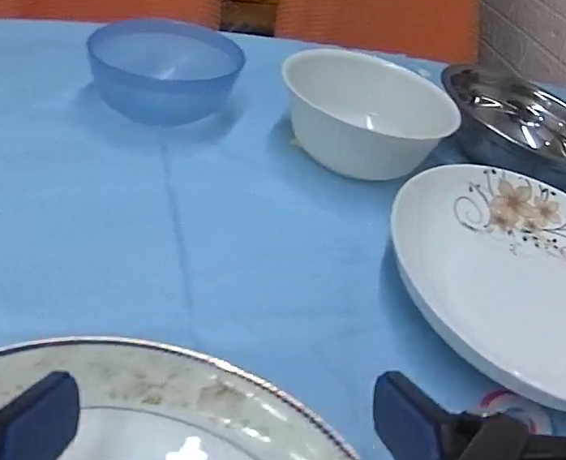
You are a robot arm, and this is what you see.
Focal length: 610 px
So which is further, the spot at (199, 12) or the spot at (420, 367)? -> the spot at (199, 12)
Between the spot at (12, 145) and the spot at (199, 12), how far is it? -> 58.4 centimetres
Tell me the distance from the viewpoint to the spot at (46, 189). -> 30.0 centimetres
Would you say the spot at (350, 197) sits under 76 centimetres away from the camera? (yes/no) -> yes
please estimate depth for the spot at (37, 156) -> 31.9 centimetres
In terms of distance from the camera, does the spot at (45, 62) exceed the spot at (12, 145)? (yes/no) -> yes
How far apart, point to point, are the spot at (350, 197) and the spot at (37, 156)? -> 18.2 centimetres
